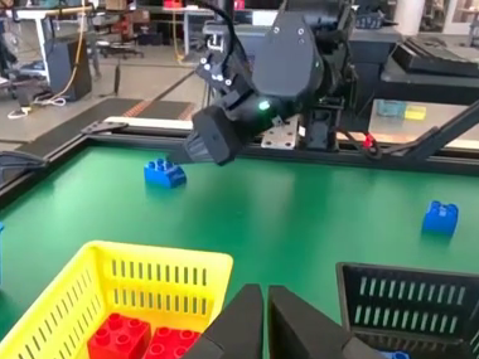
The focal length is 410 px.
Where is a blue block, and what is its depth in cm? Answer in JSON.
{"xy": [164, 174], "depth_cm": 53.3}
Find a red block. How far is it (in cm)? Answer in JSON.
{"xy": [119, 340], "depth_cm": 27.8}
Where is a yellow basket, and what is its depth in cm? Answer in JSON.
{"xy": [155, 284], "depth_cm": 31.5}
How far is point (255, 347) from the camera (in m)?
0.070
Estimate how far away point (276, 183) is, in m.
0.553
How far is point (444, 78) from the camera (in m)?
0.900
